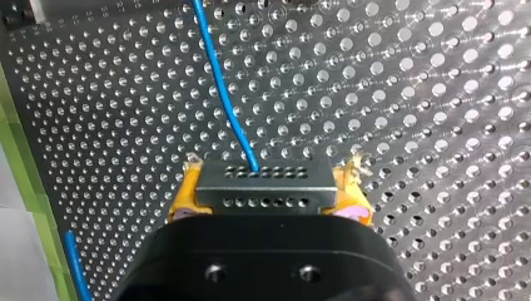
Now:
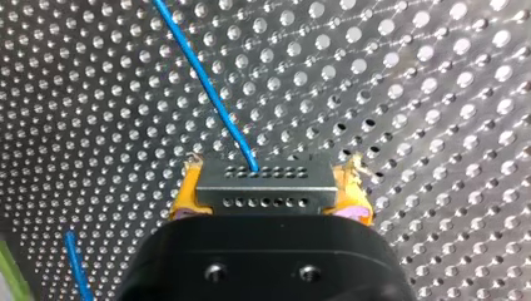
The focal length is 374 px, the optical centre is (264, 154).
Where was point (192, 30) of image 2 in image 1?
hidden
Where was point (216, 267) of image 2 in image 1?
on the gripper
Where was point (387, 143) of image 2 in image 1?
[461, 284]
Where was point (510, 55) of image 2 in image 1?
out of view
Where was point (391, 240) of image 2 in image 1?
out of view
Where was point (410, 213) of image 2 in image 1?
out of view
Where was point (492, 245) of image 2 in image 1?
out of view
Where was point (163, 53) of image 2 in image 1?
hidden
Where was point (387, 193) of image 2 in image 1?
out of view
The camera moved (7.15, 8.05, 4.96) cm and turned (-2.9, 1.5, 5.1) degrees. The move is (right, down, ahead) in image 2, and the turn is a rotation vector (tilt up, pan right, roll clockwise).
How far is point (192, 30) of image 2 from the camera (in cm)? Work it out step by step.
In image 1: hidden, so can't triangulate
Depth ≈ 27.5 cm
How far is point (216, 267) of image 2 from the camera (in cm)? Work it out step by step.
In image 1: it moves with the camera, so can't triangulate
Depth ≈ 7.5 cm
